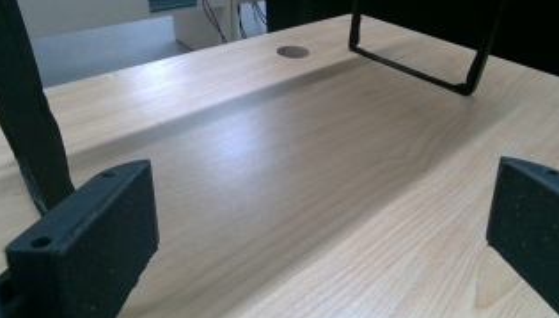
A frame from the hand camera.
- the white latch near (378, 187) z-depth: white latch not found
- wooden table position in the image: (306, 206)
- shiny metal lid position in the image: not in view
